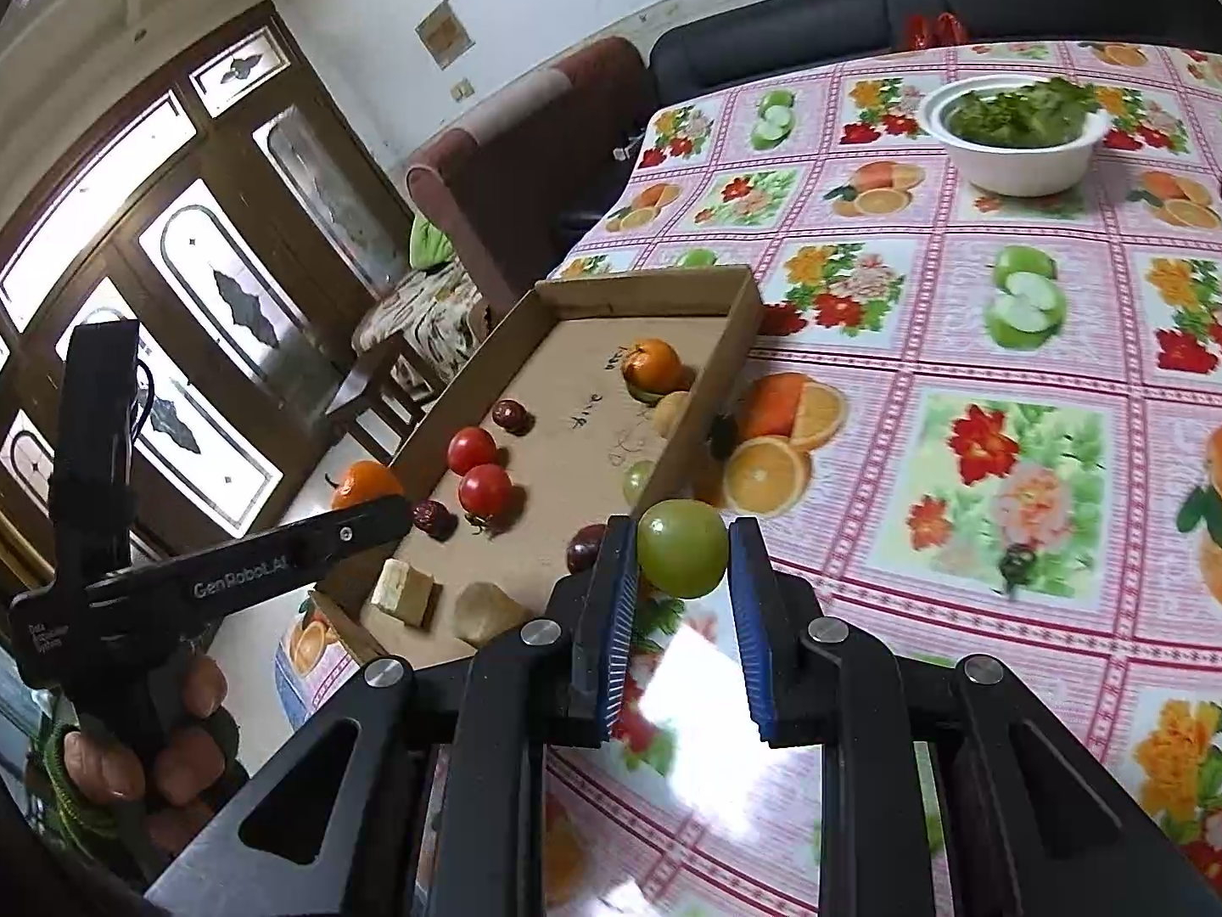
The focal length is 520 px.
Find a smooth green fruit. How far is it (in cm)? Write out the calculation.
Location: (681, 535)
Endpoints: (682, 499), (682, 598)
Size in pixels = 598 − 499 = 99 px
True size ≈ 2.3 cm
Depth = focal length × true size / size in pixels = 520 × 2.3 / 99 = 12.1 cm
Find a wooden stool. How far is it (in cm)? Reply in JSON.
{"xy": [365, 390], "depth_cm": 154.0}
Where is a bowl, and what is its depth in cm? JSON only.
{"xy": [1039, 171], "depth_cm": 25.2}
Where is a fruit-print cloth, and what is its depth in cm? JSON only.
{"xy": [1095, 493], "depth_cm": 15.8}
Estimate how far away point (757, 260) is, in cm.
37.2
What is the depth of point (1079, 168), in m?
0.247
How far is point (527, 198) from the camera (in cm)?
138.9
